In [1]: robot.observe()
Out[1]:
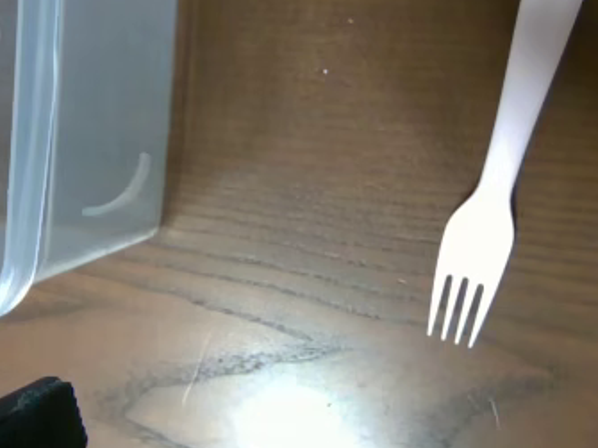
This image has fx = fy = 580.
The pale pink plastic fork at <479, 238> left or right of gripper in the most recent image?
right

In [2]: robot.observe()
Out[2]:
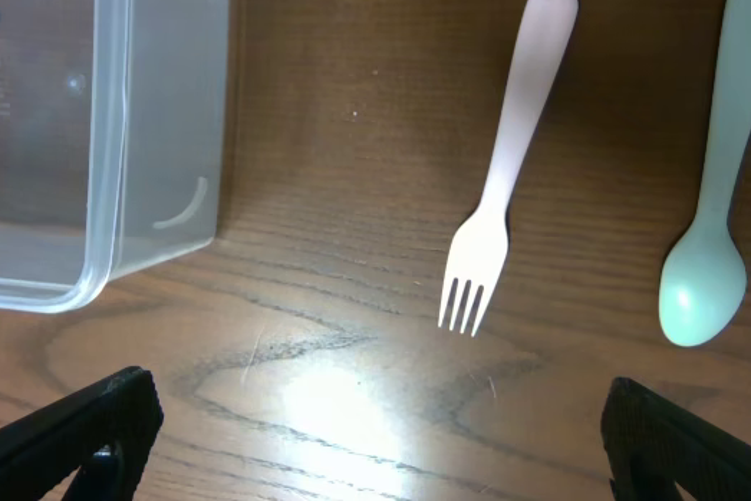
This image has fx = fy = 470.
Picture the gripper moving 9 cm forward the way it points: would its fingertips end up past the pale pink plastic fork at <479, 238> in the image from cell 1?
No

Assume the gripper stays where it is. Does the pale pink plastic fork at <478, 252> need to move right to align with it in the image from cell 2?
No

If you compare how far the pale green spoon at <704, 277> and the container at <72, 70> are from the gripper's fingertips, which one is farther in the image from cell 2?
container

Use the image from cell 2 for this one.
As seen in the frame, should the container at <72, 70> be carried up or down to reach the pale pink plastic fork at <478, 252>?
down

